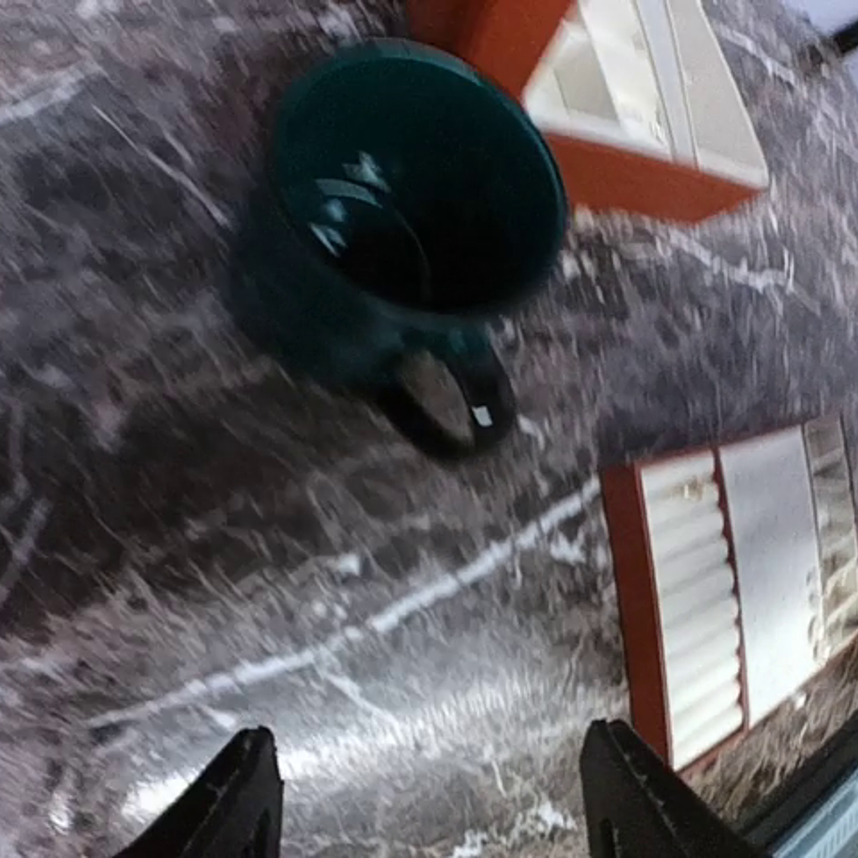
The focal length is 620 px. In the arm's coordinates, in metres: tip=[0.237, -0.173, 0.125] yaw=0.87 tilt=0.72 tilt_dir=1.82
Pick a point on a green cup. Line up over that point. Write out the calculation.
Green cup: at (404, 213)
Where the gripper would land: (275, 638)
Offset right in the picture ~ 0.043 m
Offset up in the picture ~ 0.154 m
Picture right, in the arm's axes = (cos(yaw), sin(yaw)) = (cos(0.87), sin(0.87)) = (0.645, 0.764)
Picture up, in the arm's axes = (-sin(yaw), cos(yaw)) = (-0.764, 0.645)
Move = offset right * picture right + offset up * picture up = 0.043 * (0.645, 0.764) + 0.154 * (-0.764, 0.645) = (-0.090, 0.132) m
Target = tip + move = (0.237, -0.173) + (-0.090, 0.132) = (0.147, -0.041) m
Length of the move = sqrt((-0.090)**2 + 0.132**2) = 0.160 m
Lined up before moving (within 0.02 m)? 0.160 >= 0.02, so no
